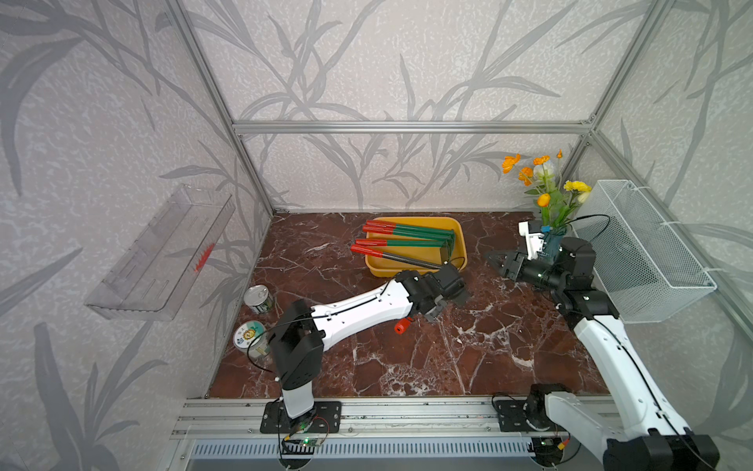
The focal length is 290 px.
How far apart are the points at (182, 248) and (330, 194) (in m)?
0.570
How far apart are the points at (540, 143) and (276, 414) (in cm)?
118.7
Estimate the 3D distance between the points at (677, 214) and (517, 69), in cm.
56.7
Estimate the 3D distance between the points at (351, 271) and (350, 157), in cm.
42.3
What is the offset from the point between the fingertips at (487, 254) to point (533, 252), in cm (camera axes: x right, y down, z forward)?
8.3, -0.9, -7.1
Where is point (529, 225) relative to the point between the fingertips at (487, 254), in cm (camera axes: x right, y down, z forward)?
7.4, -7.0, -6.9
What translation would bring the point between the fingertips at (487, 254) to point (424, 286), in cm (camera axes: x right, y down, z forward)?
-17.6, 5.2, -16.6
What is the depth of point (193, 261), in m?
0.638
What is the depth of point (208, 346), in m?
0.867
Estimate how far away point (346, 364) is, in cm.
83.8
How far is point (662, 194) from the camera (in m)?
0.742
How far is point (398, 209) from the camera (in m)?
1.264
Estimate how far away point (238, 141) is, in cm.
97.7
